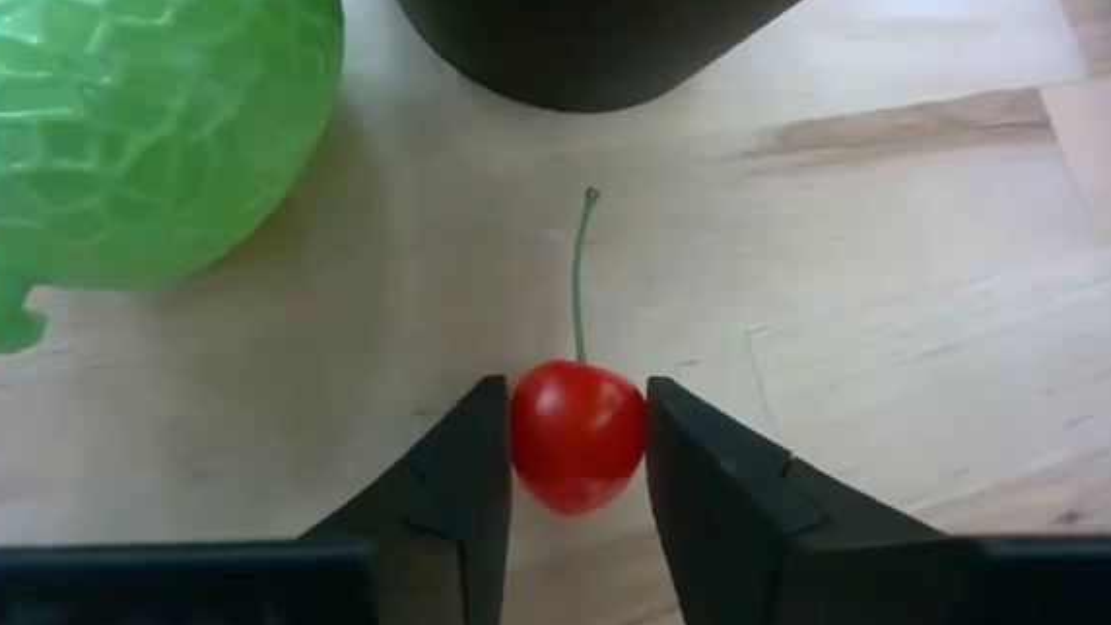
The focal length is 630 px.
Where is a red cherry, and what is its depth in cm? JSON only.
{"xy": [579, 412], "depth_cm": 10.3}
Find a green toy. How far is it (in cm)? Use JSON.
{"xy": [127, 68], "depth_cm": 7.5}
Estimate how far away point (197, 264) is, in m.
0.09
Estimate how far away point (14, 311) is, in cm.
8.4
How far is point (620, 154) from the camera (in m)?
0.13
